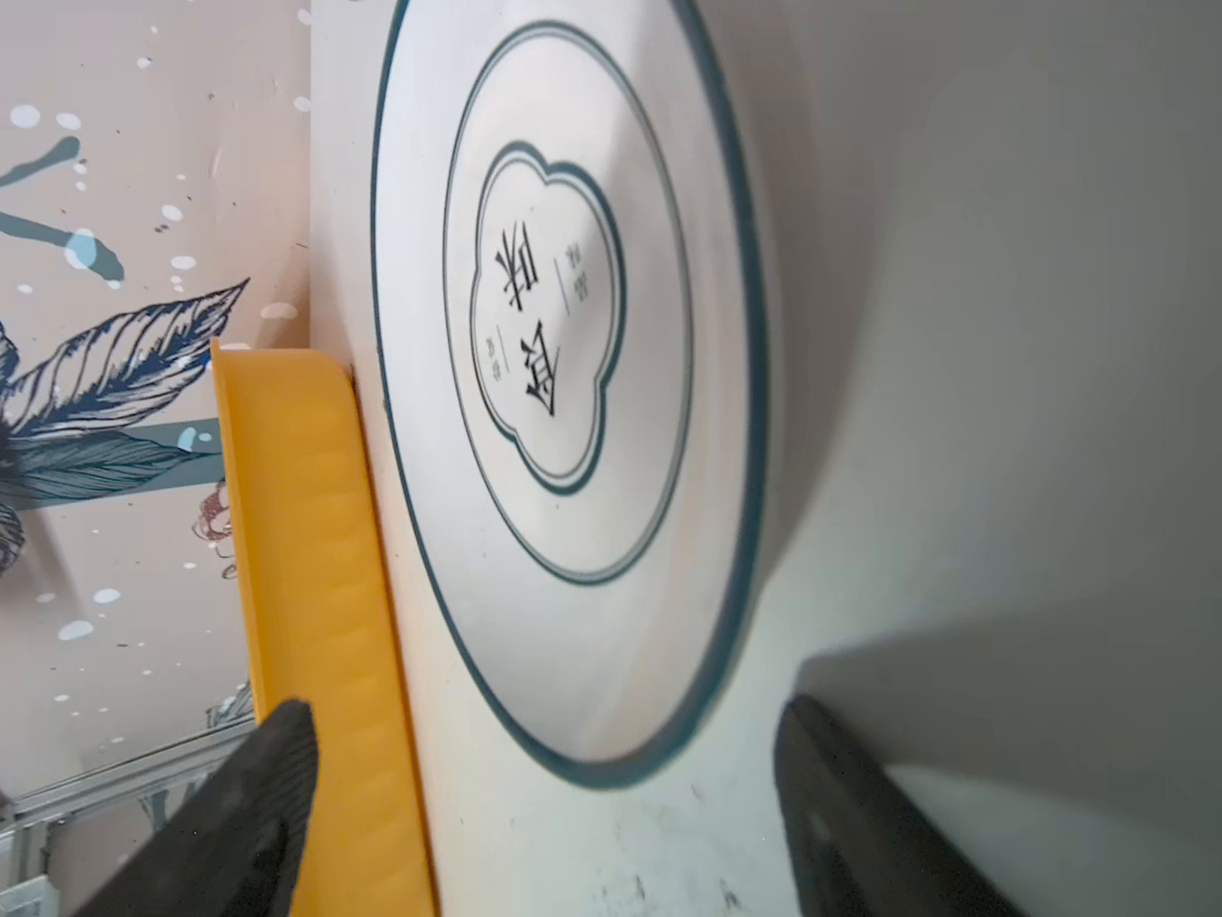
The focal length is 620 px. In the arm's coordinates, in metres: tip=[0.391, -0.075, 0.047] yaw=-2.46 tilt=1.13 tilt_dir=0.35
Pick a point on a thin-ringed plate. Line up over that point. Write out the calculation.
Thin-ringed plate: at (573, 342)
Spot straight below the gripper: (714, 664)
Error right in the picture ≈ -0.046 m
Error up in the picture ≈ 0.049 m
Picture right, in the arm's axes = (cos(yaw), sin(yaw)) = (cos(-2.46), sin(-2.46)) = (-0.777, -0.630)
Picture up, in the arm's axes = (-sin(yaw), cos(yaw)) = (0.630, -0.777)
Move = error right · picture right + error up · picture up = -0.046 · (-0.777, -0.630) + 0.049 · (0.630, -0.777) = (0.067, -0.009) m
Goal = tip + move = (0.391, -0.075) + (0.067, -0.009) = (0.458, -0.084) m
Length of the move = √(0.067² + (-0.009)²) = 0.068 m
Lined up already (within 0.02 m)? 0.068 ≥ 0.02, so no
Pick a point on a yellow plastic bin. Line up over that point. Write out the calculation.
Yellow plastic bin: at (324, 654)
Spot straight below the gripper: (714, 664)
Error right in the picture ≈ -0.228 m
Error up in the picture ≈ -0.114 m
Picture right, in the arm's axes = (cos(yaw), sin(yaw)) = (cos(-2.46), sin(-2.46)) = (-0.777, -0.630)
Picture up, in the arm's axes = (-sin(yaw), cos(yaw)) = (0.630, -0.777)
Move = error right · picture right + error up · picture up = -0.228 · (-0.777, -0.630) + (-0.114) · (0.630, -0.777) = (0.105, 0.232) m
Goal = tip + move = (0.391, -0.075) + (0.105, 0.232) = (0.496, 0.157) m
Length of the move = √(0.105² + 0.232²) = 0.255 m
Lined up already (within 0.02 m)? 0.255 ≥ 0.02, so no
